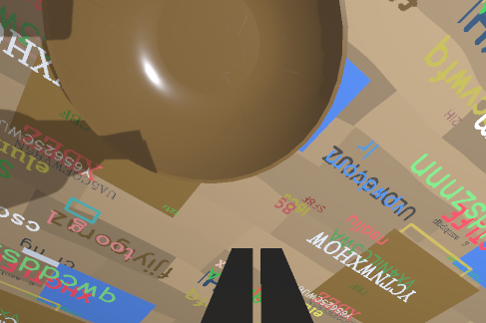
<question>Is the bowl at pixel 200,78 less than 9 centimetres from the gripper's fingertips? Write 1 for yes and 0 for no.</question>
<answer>0</answer>
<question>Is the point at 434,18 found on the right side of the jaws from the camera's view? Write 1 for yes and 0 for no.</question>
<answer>1</answer>
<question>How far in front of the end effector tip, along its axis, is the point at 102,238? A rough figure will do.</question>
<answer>Roughly 20 centimetres ahead of the tips.</answer>
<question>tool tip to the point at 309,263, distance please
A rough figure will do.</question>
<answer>Estimated at 29 centimetres.</answer>
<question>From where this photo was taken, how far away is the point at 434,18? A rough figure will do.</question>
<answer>It's 24 centimetres away.</answer>
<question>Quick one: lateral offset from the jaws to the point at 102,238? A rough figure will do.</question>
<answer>17 centimetres left to line up with the point at 102,238.</answer>
